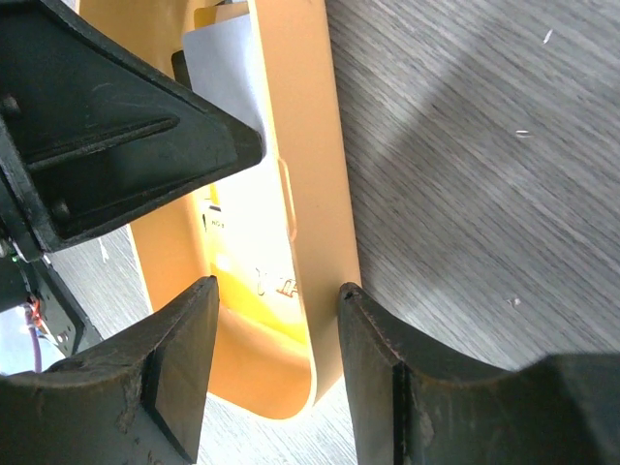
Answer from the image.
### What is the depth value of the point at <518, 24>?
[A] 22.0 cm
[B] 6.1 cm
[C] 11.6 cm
[C] 11.6 cm

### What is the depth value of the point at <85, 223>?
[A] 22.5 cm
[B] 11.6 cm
[B] 11.6 cm

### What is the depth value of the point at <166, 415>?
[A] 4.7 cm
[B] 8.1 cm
[B] 8.1 cm

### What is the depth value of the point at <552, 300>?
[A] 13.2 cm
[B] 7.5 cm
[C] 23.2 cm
[A] 13.2 cm

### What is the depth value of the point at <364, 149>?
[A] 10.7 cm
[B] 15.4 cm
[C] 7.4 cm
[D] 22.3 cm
[B] 15.4 cm

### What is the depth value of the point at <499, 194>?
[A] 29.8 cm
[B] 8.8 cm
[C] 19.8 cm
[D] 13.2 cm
[D] 13.2 cm

